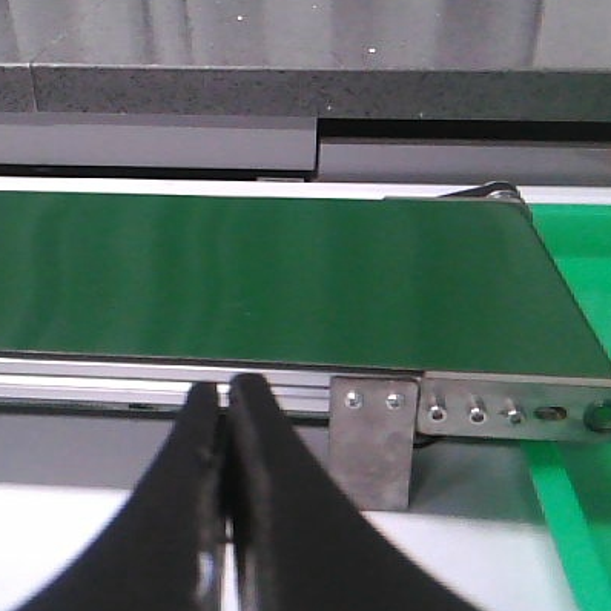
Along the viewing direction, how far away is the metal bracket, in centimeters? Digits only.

29.6

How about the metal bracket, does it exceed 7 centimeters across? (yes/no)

No

